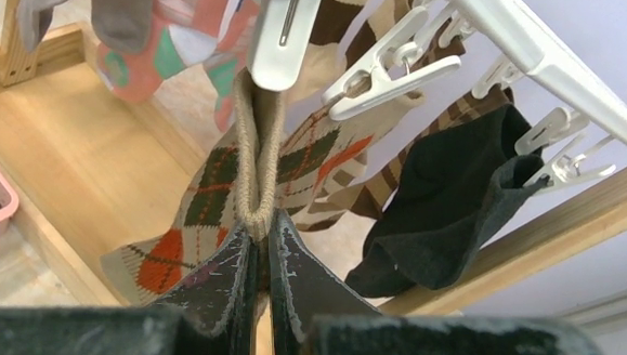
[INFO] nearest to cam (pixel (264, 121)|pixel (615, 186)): pixel (264, 121)
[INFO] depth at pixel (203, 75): 30.6 in
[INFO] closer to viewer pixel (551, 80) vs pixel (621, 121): pixel (551, 80)
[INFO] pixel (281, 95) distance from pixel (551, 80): 4.9 in
